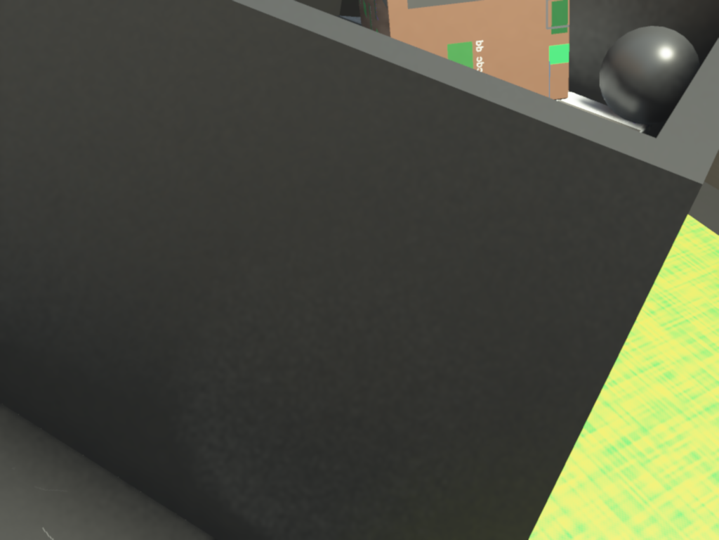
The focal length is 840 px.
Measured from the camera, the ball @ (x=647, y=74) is 47.3 cm away.
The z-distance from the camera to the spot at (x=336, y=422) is 26.6 cm.
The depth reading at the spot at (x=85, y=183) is 27.0 cm.
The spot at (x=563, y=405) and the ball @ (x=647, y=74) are 31.4 cm apart.
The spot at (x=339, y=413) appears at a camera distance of 26.3 cm.
